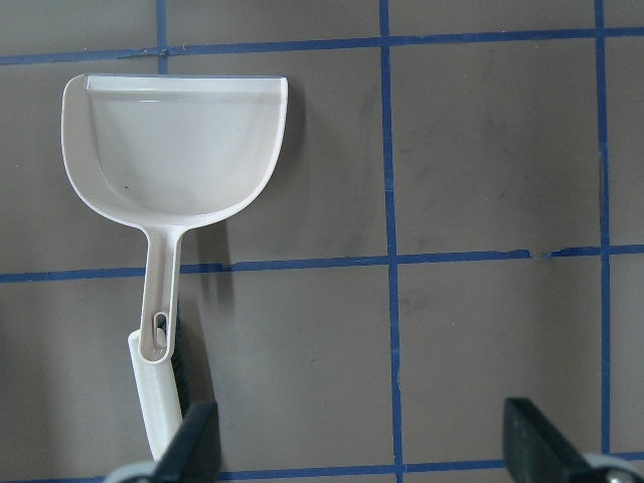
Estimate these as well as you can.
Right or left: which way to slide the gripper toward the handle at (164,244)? The answer is left.
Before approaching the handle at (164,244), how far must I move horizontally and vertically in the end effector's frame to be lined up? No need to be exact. It's 0.17 metres left and 0.03 metres up in the gripper's frame.
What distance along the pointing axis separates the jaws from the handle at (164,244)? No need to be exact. 0.30 metres along the approach axis.
